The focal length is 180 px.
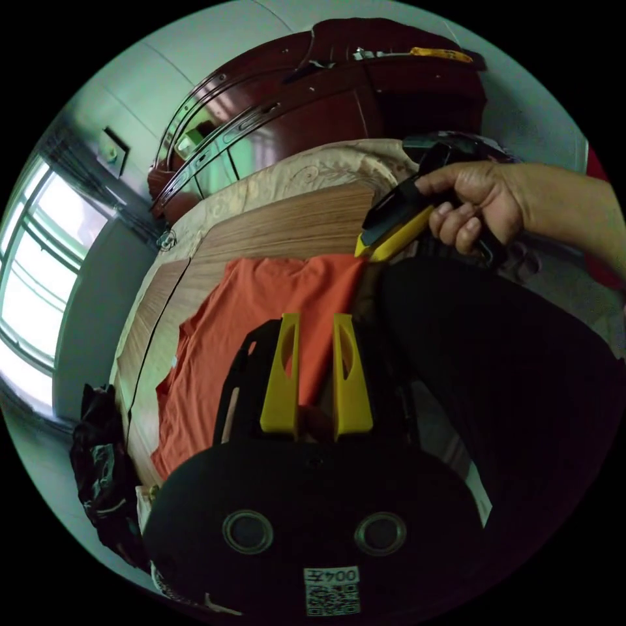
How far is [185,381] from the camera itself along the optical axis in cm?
46.5

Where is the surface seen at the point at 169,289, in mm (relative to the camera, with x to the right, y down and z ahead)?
(-848, -174, 863)

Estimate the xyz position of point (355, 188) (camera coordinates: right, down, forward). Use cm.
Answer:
(12.8, -41.6, 49.3)

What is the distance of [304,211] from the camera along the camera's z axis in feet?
1.798

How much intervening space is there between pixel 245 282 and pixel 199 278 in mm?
368

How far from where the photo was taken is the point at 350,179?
0.510 metres

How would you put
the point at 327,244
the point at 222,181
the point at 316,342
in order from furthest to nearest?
1. the point at 222,181
2. the point at 327,244
3. the point at 316,342

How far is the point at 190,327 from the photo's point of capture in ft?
1.852

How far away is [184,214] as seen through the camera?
1.263 metres

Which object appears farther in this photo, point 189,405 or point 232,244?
point 232,244

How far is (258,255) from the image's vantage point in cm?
56.2

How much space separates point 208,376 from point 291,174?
32.62 inches

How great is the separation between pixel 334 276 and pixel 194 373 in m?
0.479

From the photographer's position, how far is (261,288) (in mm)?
481

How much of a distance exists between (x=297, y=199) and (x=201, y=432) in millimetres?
807

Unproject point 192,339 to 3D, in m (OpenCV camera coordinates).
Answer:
(-0.401, 0.066, 0.523)

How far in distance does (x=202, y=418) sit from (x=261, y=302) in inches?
13.48

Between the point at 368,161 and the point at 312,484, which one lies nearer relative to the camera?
the point at 312,484

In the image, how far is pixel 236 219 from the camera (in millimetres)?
811

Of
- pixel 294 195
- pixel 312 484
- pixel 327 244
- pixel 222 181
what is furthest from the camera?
pixel 222 181

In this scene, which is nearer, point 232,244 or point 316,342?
point 316,342

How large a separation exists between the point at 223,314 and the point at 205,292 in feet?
0.703

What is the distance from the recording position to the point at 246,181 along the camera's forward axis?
806 mm
